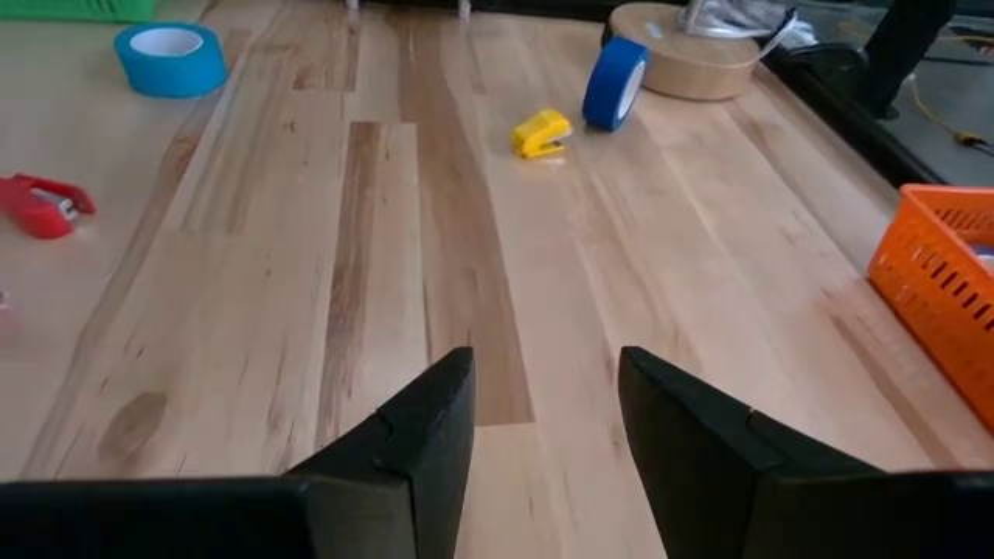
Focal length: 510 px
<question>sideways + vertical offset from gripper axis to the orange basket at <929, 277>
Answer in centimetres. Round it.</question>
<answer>To line the gripper up with the orange basket at <929, 277> in its own frame, it should move 21 centimetres to the right and 4 centimetres down.</answer>
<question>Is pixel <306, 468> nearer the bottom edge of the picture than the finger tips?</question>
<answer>Yes.</answer>
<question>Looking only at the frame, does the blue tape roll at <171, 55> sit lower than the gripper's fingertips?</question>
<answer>No.</answer>
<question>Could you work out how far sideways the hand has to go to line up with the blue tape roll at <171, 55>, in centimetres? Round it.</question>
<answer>For the fingers to line up with the blue tape roll at <171, 55>, the hand should shift 25 centimetres to the left.</answer>
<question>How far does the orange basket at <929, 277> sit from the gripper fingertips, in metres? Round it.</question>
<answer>The separation between the fingertips and the orange basket at <929, 277> measures 0.27 metres.</answer>
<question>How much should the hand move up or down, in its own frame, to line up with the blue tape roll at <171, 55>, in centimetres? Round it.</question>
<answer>The up/down move of the end effector in its own frame that lines it up with the blue tape roll at <171, 55> is 8 centimetres up.</answer>
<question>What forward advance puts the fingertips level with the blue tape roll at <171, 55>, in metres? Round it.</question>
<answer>The blue tape roll at <171, 55> lies ahead of the gripper tips, along the gripper axis, by 0.29 metres.</answer>
